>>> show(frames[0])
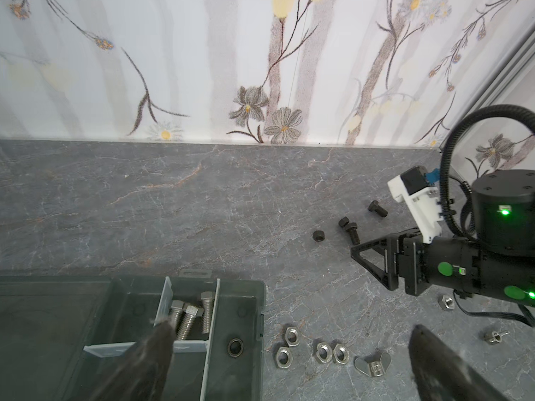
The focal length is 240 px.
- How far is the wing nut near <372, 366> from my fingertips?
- 33.1 cm
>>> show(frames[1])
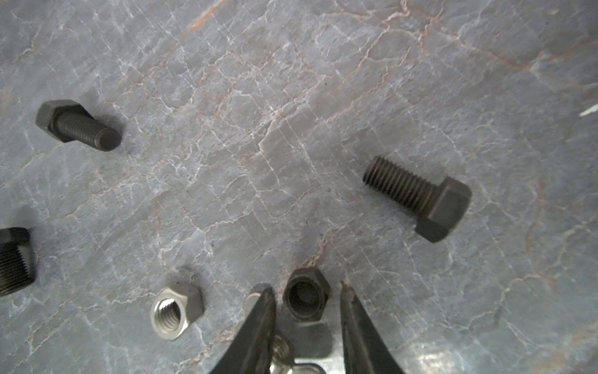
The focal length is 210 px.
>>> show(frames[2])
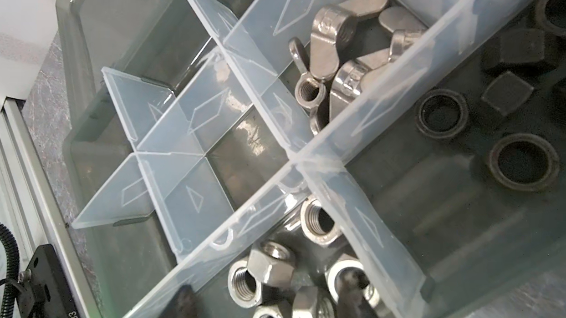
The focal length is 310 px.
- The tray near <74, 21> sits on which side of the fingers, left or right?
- left
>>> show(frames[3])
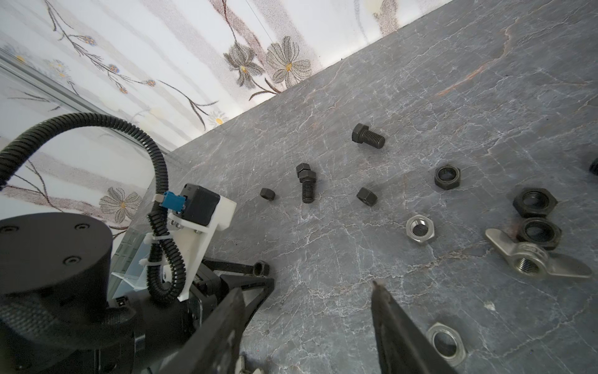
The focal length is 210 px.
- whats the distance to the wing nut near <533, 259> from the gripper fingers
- 16.3 cm
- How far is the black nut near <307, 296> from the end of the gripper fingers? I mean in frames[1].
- 1.2 cm
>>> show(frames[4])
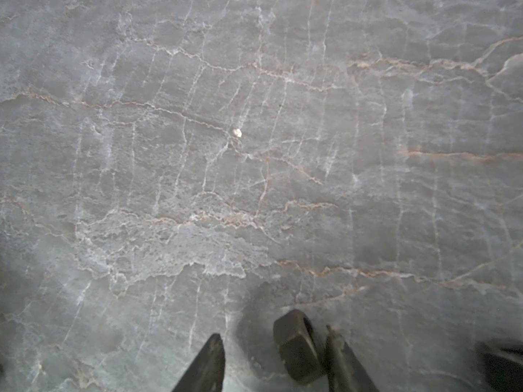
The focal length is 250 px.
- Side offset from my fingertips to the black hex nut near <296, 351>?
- right: 0.9 cm
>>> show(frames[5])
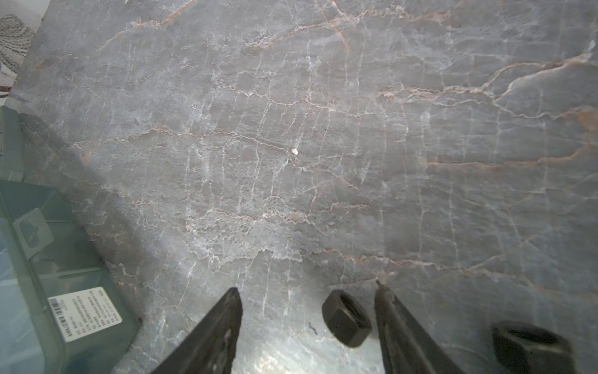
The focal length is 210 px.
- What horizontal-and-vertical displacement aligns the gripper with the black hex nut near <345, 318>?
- right: 1.9 cm and down: 0.8 cm
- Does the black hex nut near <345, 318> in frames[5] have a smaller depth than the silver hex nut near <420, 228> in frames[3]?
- yes
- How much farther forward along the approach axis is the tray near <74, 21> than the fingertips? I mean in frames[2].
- 29.3 cm
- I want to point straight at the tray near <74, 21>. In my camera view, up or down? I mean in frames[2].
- up
